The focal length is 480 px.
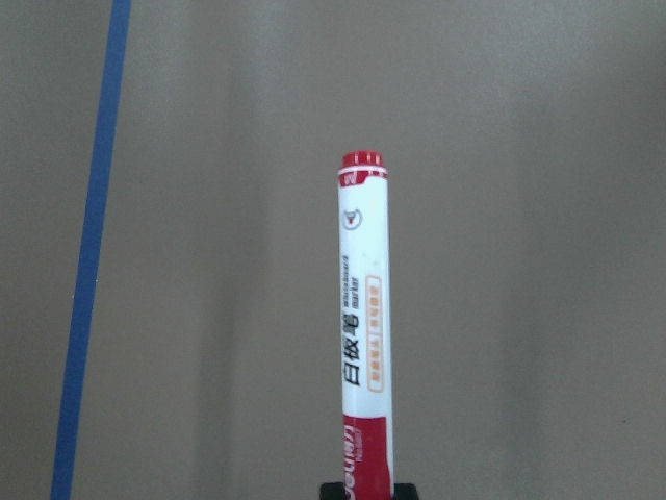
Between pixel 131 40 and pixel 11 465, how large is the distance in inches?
8.99

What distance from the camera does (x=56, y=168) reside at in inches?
9.88

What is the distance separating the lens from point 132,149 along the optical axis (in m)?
0.254

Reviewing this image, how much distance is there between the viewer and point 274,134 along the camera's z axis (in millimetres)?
259

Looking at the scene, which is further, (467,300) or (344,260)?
(467,300)

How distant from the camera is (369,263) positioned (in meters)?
0.132

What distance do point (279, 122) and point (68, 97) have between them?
0.111m

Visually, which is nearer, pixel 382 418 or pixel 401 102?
pixel 382 418

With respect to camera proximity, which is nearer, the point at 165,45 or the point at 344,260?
the point at 344,260

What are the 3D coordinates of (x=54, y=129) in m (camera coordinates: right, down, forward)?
(-0.145, -0.064, 0.251)

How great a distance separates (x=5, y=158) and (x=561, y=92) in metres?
0.302

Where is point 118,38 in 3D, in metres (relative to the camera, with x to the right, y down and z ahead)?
(-0.114, -0.113, 0.255)

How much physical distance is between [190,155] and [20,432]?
166 mm

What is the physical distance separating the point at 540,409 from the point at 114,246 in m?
0.244

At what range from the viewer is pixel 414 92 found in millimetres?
265

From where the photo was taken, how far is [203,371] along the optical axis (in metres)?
0.252

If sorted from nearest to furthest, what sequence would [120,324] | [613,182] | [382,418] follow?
[382,418]
[120,324]
[613,182]

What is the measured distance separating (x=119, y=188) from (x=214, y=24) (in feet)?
0.332

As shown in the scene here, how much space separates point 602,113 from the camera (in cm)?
27.2

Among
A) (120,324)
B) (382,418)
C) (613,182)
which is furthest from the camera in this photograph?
(613,182)

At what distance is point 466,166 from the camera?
26.6 cm

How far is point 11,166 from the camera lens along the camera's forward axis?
249mm

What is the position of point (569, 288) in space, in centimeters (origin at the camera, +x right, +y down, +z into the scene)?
(13.1, 2.0, 26.7)
